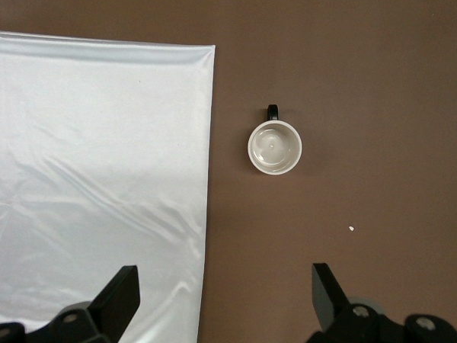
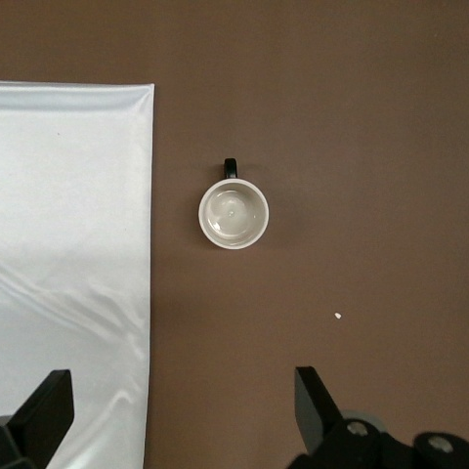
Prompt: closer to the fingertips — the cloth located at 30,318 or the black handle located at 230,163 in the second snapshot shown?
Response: black handle

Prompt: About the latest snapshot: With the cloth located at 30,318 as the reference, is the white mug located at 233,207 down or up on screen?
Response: up

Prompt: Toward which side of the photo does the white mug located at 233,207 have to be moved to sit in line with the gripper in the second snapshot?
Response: left

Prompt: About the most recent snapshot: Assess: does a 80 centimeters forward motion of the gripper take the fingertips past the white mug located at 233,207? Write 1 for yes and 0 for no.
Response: 1

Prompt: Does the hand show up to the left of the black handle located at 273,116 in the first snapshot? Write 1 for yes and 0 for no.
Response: 1

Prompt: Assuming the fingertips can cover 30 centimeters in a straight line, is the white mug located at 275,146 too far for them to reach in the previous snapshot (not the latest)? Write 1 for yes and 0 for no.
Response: 1

